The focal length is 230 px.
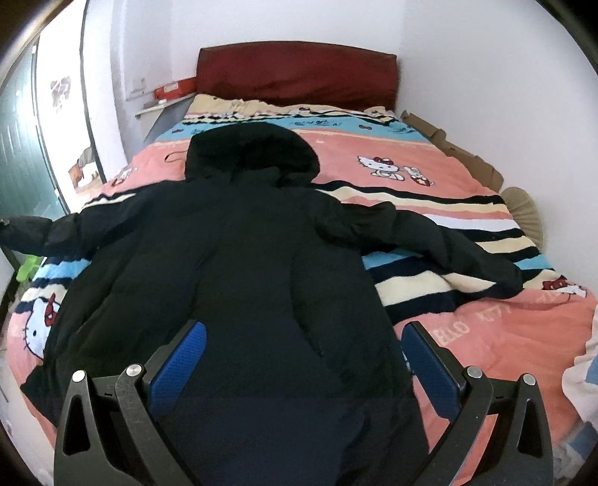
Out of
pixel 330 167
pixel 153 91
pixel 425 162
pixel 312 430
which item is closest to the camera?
pixel 312 430

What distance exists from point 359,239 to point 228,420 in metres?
0.319

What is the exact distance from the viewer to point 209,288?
0.281 metres

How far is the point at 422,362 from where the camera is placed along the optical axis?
8.2 cm

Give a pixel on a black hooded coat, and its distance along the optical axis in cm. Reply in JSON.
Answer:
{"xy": [243, 262], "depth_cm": 32.9}

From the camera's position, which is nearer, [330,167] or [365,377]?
[365,377]

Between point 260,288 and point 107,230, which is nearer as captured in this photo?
point 260,288

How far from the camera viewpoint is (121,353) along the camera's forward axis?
7.16 inches

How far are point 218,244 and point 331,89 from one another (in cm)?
151.4

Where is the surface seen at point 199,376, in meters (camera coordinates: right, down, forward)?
(-0.097, 0.114, 0.179)

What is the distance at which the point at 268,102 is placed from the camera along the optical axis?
4.394 ft

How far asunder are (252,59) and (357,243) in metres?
1.579

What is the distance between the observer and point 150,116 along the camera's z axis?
1.034 m

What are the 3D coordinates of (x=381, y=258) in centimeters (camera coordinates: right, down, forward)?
(13.2, 0.6, 37.9)

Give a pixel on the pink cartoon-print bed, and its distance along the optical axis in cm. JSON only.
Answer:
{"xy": [467, 329], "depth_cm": 26.2}

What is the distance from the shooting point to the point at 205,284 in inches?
11.26

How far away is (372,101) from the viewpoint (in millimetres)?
1360

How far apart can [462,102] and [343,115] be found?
2.332 ft

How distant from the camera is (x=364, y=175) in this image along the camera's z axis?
0.675 meters
